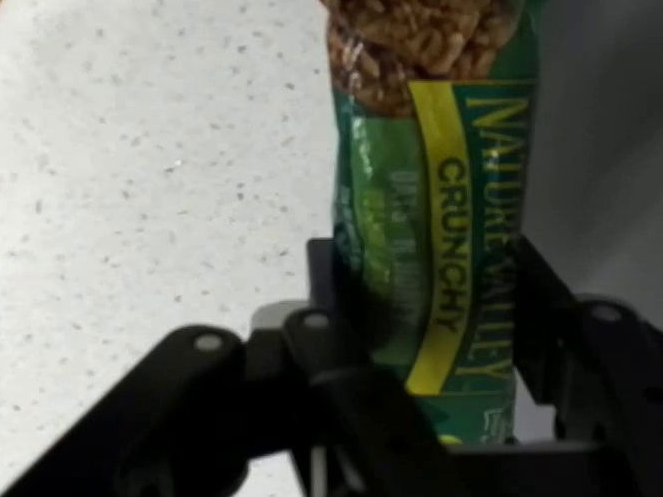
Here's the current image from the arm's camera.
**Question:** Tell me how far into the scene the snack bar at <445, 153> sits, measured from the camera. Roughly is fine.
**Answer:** 0.14 meters

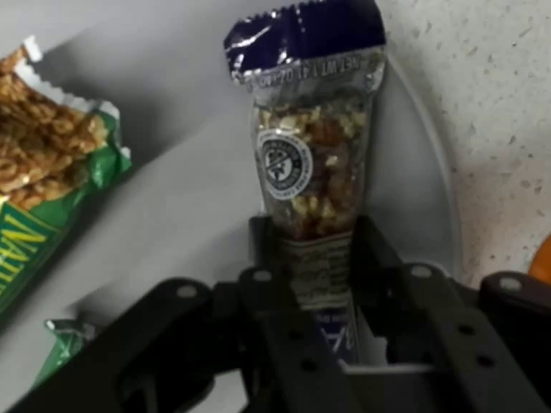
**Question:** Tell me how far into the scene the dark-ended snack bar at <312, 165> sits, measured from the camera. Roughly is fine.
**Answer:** 0.14 meters

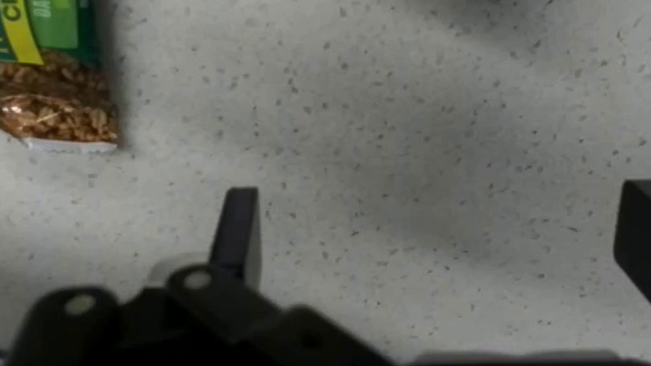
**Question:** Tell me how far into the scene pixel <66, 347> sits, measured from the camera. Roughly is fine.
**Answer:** 0.10 meters

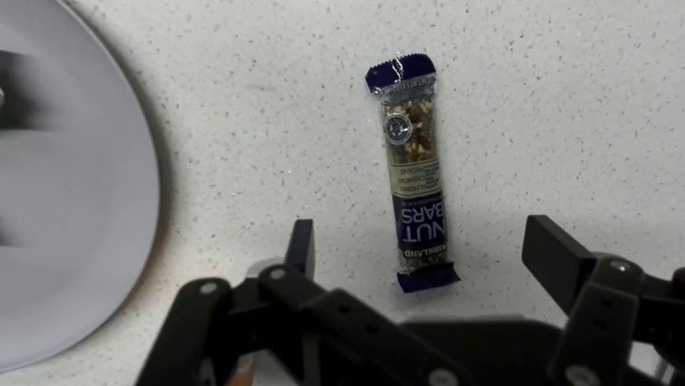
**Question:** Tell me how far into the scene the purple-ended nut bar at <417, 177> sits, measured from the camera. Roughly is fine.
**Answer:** 0.26 meters

